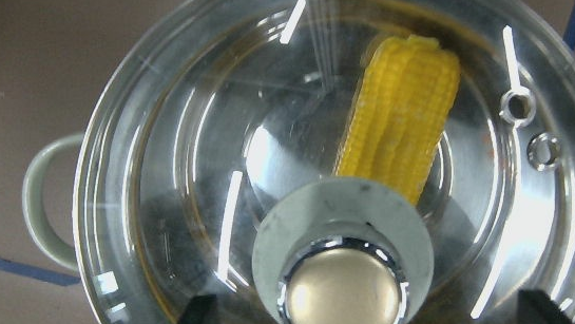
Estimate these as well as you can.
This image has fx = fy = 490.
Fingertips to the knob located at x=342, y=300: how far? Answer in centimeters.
Roughly 0.7cm.

